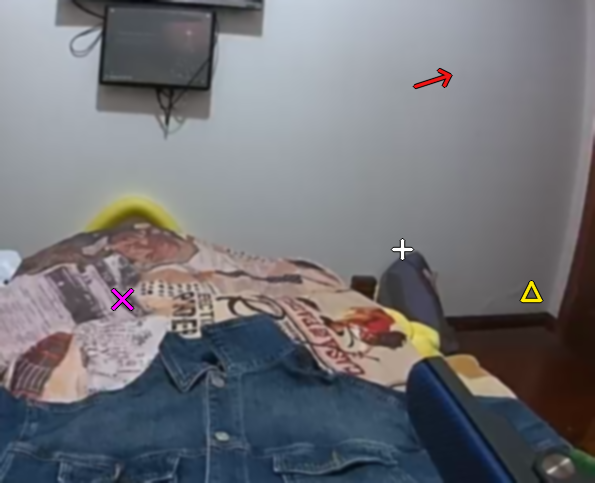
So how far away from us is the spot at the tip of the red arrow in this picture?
1.93 m
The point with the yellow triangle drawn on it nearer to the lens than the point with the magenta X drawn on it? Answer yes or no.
no
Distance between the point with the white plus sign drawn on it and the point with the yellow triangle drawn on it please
0.87 m
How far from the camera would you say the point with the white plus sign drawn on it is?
2.10 m
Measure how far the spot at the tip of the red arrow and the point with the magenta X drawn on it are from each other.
1.65 m
